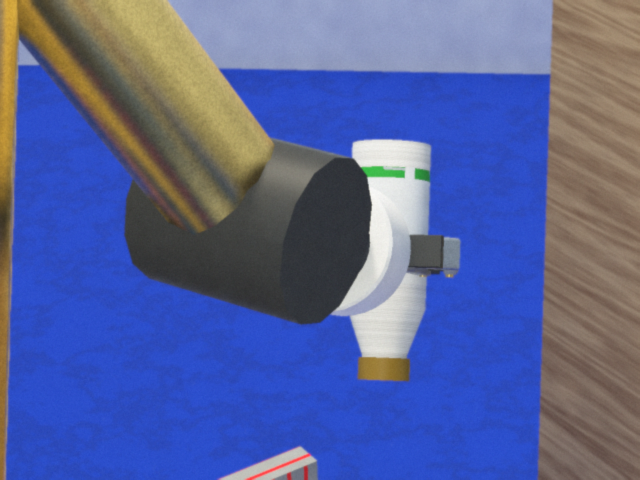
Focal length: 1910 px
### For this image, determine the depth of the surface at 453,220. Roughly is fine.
It's 3.6 m away.

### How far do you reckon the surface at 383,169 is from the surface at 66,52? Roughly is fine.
~0.4 m

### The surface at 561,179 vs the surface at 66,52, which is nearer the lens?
The surface at 66,52 sits closer.

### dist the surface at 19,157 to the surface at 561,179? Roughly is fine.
Best guess: 1.9 m.

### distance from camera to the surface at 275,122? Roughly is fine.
Approximately 4.0 m.

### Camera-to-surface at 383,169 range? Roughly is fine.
1.1 m, roughly.

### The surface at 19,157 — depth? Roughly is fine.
I'd say 3.9 m.

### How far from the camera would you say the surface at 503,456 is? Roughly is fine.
I'd estimate 2.9 m.

